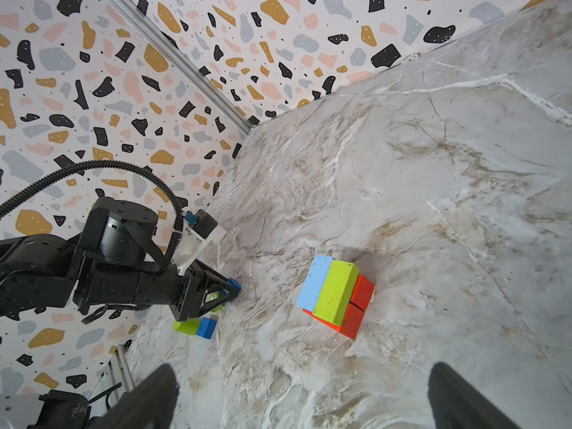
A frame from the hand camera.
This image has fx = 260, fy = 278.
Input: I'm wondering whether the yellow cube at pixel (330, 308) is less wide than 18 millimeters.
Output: no
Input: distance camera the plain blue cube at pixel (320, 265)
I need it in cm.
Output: 29.9 centimeters
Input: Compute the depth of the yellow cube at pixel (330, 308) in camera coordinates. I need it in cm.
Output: 26.1 centimeters
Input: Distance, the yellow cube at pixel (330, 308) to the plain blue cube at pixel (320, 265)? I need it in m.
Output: 0.053 meters
